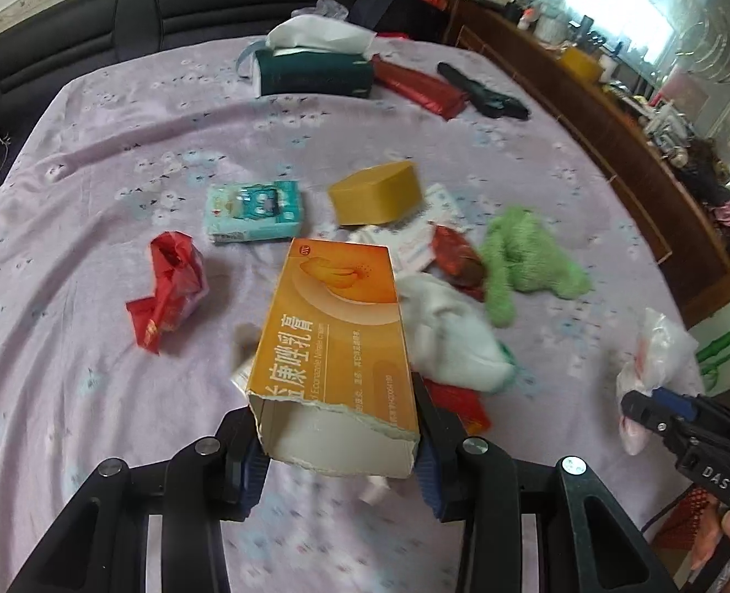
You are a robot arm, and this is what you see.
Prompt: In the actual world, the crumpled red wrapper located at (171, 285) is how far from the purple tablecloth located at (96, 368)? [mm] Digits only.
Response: 93

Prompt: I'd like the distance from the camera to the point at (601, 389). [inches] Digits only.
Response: 10.3

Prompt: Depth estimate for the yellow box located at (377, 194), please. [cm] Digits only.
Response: 23.9

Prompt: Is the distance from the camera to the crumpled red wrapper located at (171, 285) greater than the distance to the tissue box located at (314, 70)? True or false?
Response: False

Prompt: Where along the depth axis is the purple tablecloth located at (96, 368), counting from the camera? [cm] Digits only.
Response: 18.5

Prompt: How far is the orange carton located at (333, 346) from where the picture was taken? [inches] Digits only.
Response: 3.8

